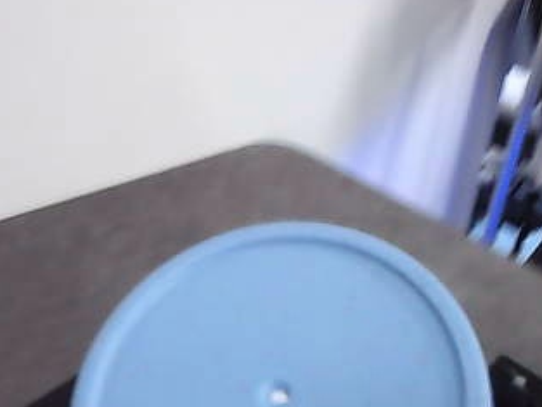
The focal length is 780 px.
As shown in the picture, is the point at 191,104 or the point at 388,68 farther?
the point at 388,68

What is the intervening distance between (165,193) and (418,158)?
2.066ft

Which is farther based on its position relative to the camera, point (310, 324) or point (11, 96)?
point (11, 96)

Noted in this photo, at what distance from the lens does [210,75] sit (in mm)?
927

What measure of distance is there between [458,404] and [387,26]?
1.085m

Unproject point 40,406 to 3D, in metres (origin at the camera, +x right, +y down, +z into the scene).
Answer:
(-0.033, 0.029, 0.113)

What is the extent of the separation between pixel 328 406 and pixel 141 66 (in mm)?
783

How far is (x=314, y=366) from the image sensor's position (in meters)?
0.102

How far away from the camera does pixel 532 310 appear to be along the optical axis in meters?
0.766

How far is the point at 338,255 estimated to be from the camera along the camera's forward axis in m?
0.112

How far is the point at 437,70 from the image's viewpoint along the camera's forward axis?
1291 millimetres

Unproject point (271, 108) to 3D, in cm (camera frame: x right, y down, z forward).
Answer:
(0.0, -12.5, 103.4)

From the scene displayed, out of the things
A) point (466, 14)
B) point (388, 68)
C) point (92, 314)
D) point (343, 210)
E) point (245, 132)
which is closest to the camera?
point (92, 314)

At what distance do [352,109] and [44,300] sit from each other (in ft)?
2.017

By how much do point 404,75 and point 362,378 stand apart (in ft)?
3.824

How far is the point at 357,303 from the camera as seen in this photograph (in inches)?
4.22

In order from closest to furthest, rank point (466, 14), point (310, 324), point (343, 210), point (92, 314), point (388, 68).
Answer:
point (310, 324) < point (92, 314) < point (343, 210) < point (388, 68) < point (466, 14)

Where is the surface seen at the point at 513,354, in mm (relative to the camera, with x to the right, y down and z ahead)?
(219, 137, 701)

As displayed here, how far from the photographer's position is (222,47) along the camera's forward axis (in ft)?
3.024

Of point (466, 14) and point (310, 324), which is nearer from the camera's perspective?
point (310, 324)

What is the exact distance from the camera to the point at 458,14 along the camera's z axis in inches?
49.70

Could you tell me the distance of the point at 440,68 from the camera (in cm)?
129.7
